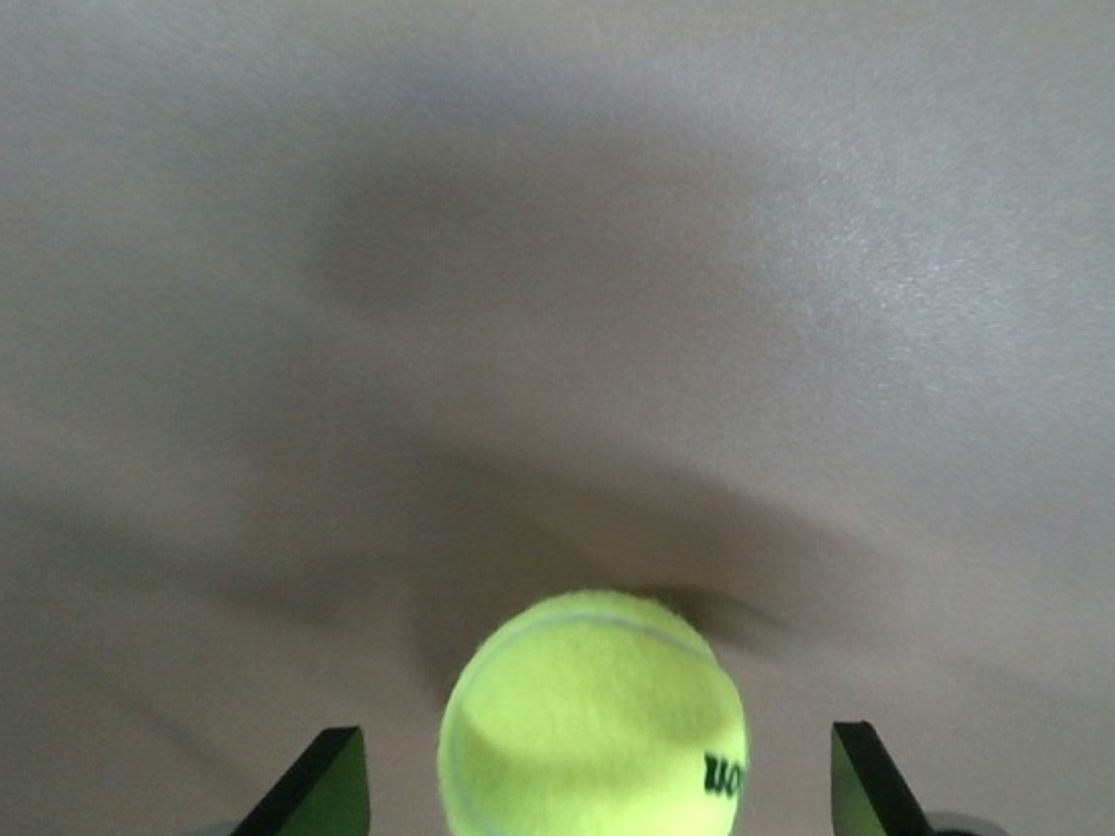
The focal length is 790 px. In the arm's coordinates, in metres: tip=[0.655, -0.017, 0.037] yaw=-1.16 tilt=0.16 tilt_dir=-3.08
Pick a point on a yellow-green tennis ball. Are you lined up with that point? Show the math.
Yellow-green tennis ball: pixel (595, 728)
Going straight down, the gripper lands at: (600, 742)
Gap right in the picture ≈ 0.001 m
Gap up in the picture ≈ 0.012 m
Picture right, in the arm's axes = (cos(yaw), sin(yaw)) = (cos(-1.16), sin(-1.16)) = (0.399, -0.917)
Picture up, in the arm's axes = (-sin(yaw), cos(yaw)) = (0.917, 0.399)
Move = gap right × picture right + gap up × picture up = 0.001 × (0.399, -0.917) + 0.012 × (0.917, 0.399) = (0.011, 0.004) m
Target = tip + move = (0.655, -0.017) + (0.011, 0.004) = (0.666, -0.013) m
Length of the move = √(0.011² + 0.004²) = 0.012 m
Lined up (within 0.02 m)? 0.012 < 0.02, so yes
